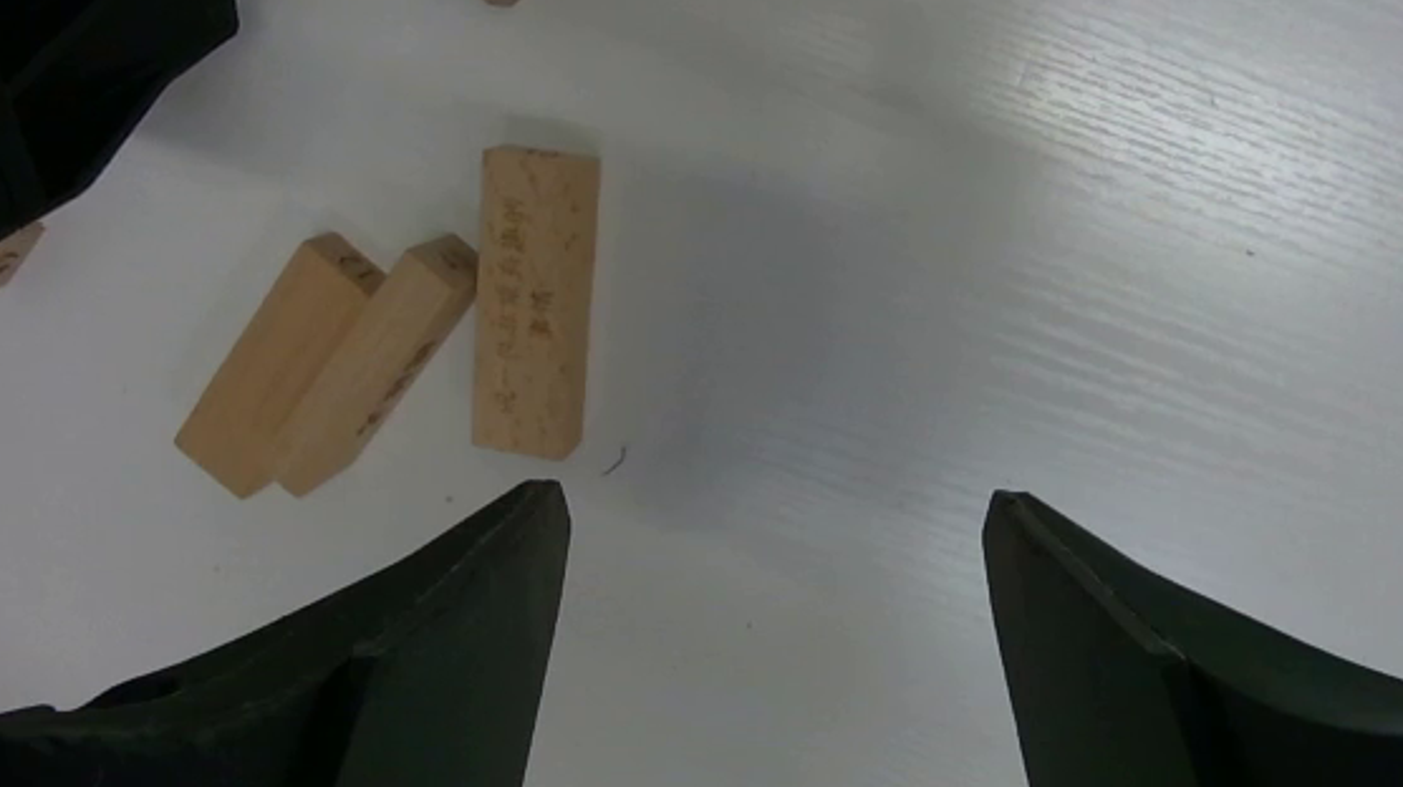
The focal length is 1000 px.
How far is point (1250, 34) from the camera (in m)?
0.209
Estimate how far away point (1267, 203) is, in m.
0.219
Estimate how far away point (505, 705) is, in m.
0.119
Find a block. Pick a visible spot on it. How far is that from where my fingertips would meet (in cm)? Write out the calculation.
Where the fingertips would meet: pixel (766, 520), depth ~ 14.9 cm
Block: pixel (541, 198), depth ~ 23.0 cm
Ahead = object depth - fingertip depth = 23.0 - 14.9 = 8.1 cm
Right of the fingertips ~ -5.4 cm
Down from the fingertips ~ -6.3 cm
Distance = sqrt(ahead**2 + right**2 + down**2) = sqrt(8.1**2 + (-5.4)**2 + (-6.3)**2) = 11.6 cm
